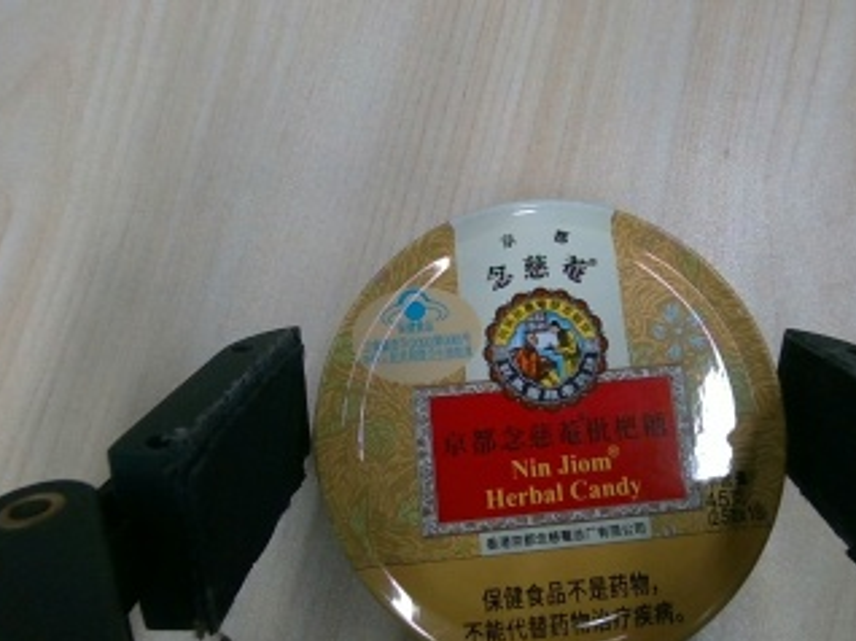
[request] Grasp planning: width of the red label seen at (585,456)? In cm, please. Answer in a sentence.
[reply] Side to side, the width of the red label seen at (585,456) is about 1.4cm.
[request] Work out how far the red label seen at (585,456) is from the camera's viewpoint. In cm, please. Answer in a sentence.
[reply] Along the camera's viewing axis, the red label seen at (585,456) is 8.6cm out.
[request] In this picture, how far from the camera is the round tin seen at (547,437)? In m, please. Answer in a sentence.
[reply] Seen from the camera, the round tin seen at (547,437) lies at a depth of 0.087m.
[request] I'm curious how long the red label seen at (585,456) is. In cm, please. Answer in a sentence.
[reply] From one end to the other, the red label seen at (585,456) is roughly 3.6cm.
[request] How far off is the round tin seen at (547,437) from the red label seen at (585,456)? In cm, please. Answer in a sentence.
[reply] In the real scene, the red label seen at (585,456) and the round tin seen at (547,437) are separated by 0.6cm, point to point.
